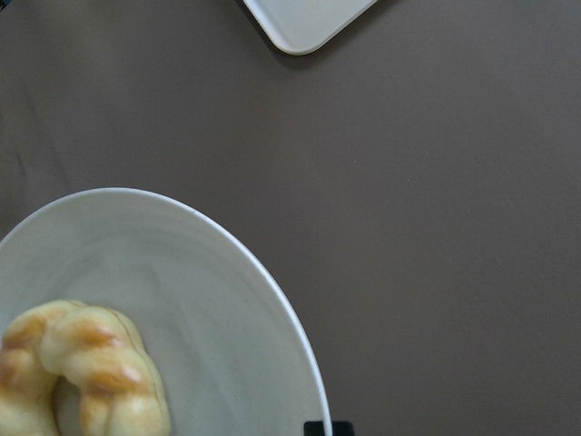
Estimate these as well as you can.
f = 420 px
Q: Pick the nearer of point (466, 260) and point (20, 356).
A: point (20, 356)
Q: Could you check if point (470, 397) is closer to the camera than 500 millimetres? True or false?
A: True
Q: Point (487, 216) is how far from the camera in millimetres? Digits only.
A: 335
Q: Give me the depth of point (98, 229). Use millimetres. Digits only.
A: 191
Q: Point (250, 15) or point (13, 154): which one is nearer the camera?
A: point (250, 15)
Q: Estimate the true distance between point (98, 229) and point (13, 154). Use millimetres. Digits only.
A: 424
